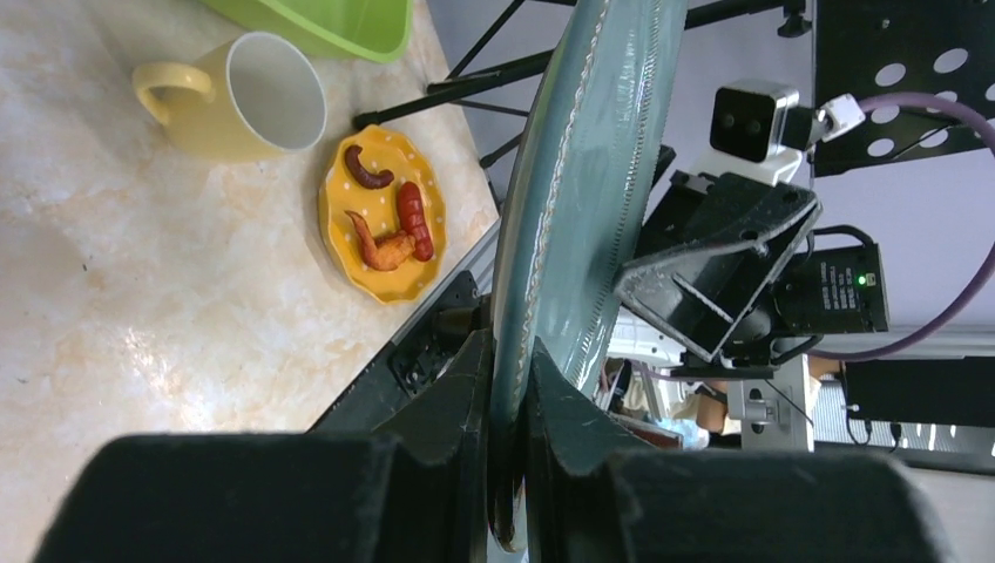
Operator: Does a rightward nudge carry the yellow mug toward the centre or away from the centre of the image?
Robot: toward the centre
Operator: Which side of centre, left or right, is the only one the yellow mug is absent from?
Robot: right
